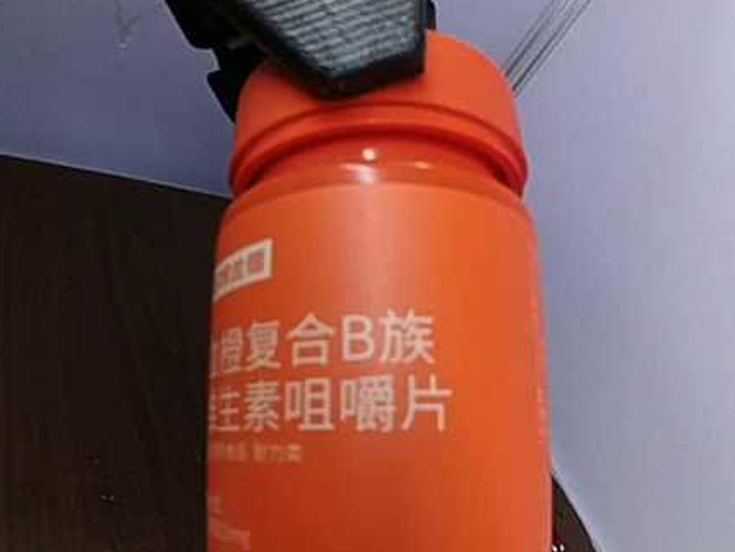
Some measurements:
What depth would a depth sensor at the camera report for pixel x=9, y=316 in mm?
Answer: 397 mm.
Give me the depth of pixel x=64, y=146. Measure in mm.
Answer: 613 mm.
As seen in the photo, which lies farther from the camera: pixel x=711, y=103 or pixel x=511, y=551?
Answer: Pixel x=711, y=103.
Estimate how far from the lens pixel x=684, y=11 is. Measure in mm.
Answer: 623 mm.
